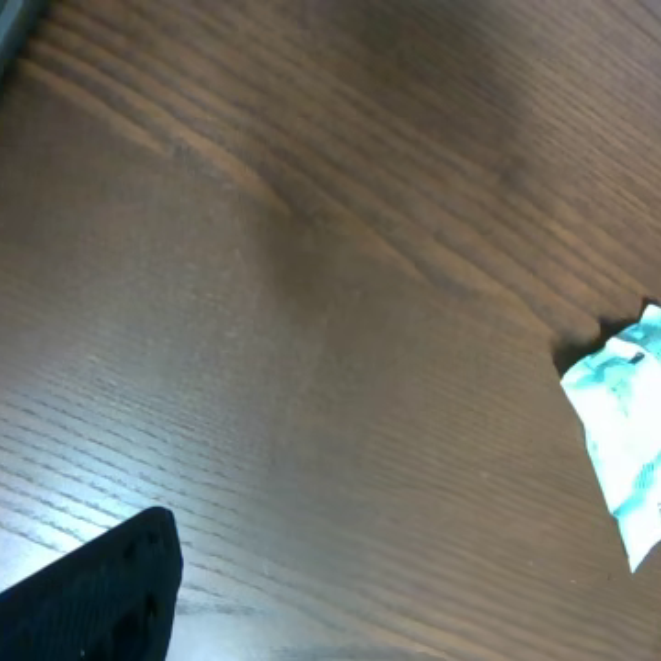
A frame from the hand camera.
Q1. Gust hitting the package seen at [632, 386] on its centre-facing side: would it move left or right in the photo?
A1. Right.

Q2. If I tell the robot to shift its gripper rightward in the camera frame, will that help it reach the package?
A2. Yes.

